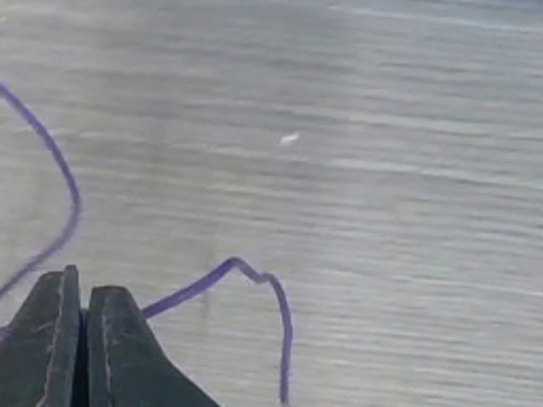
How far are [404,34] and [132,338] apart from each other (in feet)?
0.622

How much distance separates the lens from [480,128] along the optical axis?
0.939 feet

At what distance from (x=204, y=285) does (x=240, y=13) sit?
81 millimetres

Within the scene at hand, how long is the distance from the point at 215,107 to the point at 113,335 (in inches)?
6.58

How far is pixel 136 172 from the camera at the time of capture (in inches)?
10.61

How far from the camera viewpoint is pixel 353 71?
280 mm

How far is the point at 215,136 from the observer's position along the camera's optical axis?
0.273 m

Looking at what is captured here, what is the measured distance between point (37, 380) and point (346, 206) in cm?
19.1

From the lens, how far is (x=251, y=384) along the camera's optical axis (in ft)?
0.903

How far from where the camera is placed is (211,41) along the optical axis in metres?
0.273

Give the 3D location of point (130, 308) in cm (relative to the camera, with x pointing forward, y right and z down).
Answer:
(12.9, -2.0, 1.5)

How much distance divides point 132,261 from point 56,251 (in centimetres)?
2.3

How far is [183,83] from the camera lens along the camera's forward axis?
27.2cm

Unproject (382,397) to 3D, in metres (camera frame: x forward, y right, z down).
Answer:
(0.282, 0.031, 0.057)

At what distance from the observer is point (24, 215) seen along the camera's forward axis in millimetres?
264

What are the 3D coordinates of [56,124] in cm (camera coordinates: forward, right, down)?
(26.5, -6.4, -2.4)

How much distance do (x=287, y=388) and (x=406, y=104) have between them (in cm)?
9.1

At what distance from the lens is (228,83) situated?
0.274 m
